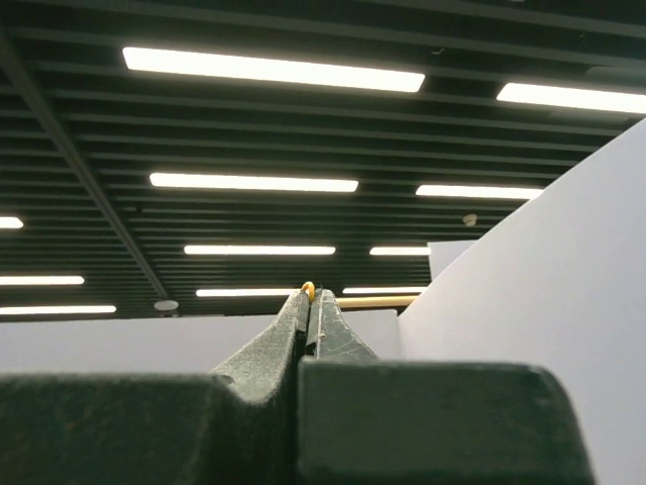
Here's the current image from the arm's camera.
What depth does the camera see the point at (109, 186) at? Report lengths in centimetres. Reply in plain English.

The estimated depth of the point at (109, 186) from the camera is 213.3 cm.

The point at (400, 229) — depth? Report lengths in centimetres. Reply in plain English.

The point at (400, 229) is at a depth of 284.9 cm.

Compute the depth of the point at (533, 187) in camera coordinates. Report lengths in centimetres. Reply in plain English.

From the lens, the point at (533, 187) is about 256.2 cm away.

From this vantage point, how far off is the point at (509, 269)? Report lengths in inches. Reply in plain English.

The distance from the camera to the point at (509, 269) is 16.3 in.

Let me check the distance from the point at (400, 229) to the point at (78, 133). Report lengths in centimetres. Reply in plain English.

The direct distance between the point at (400, 229) and the point at (78, 133) works out to 186.7 cm.

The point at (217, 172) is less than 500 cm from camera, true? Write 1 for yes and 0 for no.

1

